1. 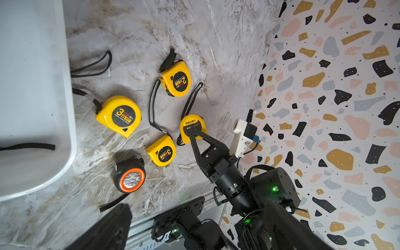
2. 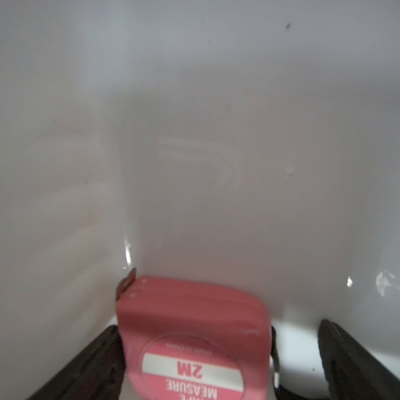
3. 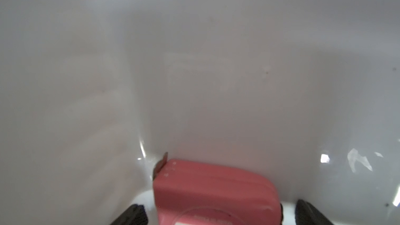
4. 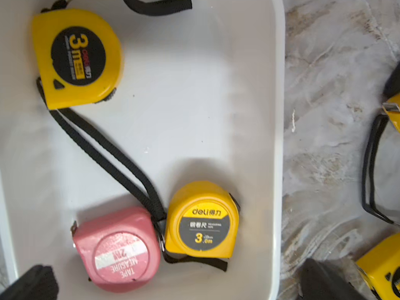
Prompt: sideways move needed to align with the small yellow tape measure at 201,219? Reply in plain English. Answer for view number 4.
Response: Roughly 1.7 centimetres to the right.

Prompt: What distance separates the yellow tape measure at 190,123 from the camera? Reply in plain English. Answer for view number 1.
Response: It's roughly 31.3 centimetres from the lens.

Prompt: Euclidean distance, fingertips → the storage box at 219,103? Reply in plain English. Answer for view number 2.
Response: That's about 8.5 centimetres.

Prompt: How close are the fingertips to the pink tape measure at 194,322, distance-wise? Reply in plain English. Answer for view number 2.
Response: About 2.3 centimetres from the pink tape measure at 194,322.

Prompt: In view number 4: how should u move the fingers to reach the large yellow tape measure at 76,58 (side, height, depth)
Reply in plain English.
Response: 6.6 centimetres to the left, 5.2 centimetres up and 10.6 centimetres forward in the gripper frame.

